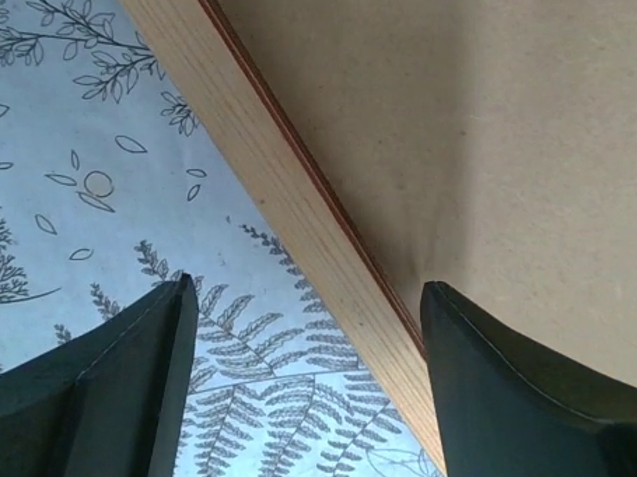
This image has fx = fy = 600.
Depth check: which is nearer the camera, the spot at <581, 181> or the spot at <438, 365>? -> The spot at <438, 365>.
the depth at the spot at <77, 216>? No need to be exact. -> 159 millimetres.
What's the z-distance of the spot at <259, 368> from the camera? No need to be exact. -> 180 millimetres.
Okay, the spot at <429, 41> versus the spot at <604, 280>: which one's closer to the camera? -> The spot at <429, 41>.
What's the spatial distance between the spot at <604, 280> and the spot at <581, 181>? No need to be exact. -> 30 millimetres.
